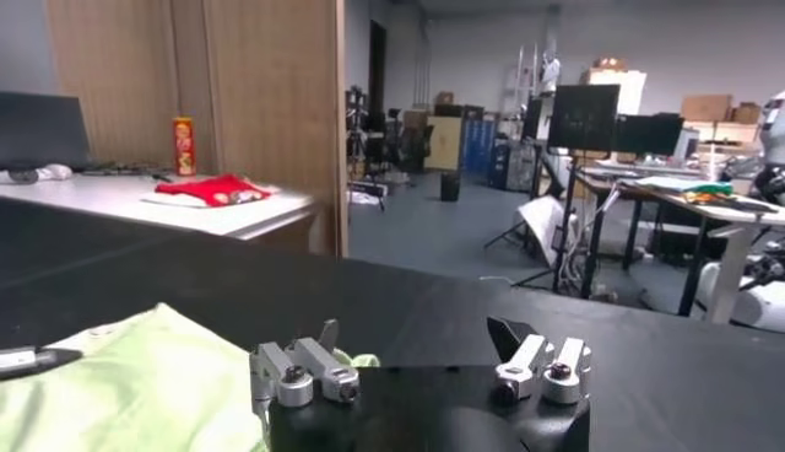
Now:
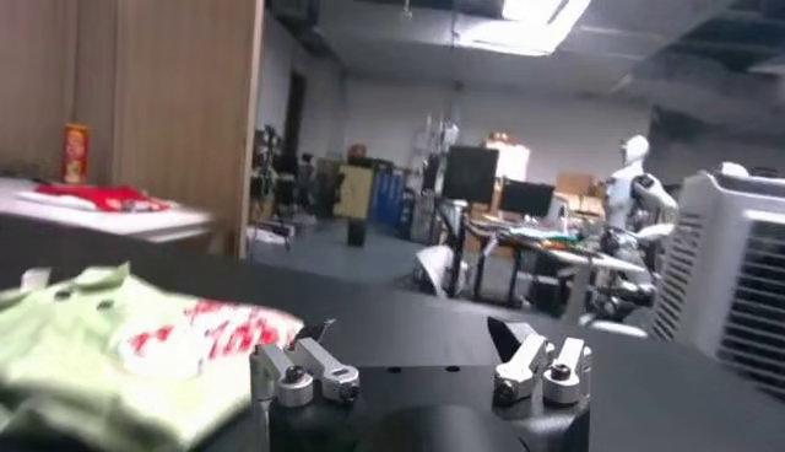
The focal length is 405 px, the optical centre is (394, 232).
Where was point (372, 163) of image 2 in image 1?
[461, 111]
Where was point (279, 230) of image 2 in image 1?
[372, 190]
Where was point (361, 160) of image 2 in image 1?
[448, 108]
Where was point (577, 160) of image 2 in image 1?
[707, 79]
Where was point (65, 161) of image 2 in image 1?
[177, 154]
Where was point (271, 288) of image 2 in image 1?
[388, 303]
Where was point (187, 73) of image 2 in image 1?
[272, 48]
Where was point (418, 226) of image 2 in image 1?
[517, 175]
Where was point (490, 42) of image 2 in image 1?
out of view
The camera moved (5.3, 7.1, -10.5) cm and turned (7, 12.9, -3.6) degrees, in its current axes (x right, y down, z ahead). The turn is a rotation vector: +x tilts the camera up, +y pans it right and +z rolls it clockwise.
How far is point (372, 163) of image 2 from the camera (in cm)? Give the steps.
In image 1: (461, 111)
Lens distortion: small
Corrected for the turn = (461, 111) rotated by (-7, -12.9, 3.6) degrees = (374, 166)
Parallax in y = 166 - 163 = 3 px, too small to triangulate
Depth by eye: about 754.2 cm
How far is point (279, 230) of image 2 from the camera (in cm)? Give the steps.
In image 1: (372, 190)
Lens distortion: small
Corrected for the turn = (372, 190) rotated by (-7, -12.9, 3.6) degrees = (279, 235)
Parallax in y = 235 - 230 = 5 px, too small to triangulate
Depth by eye: about 532.6 cm
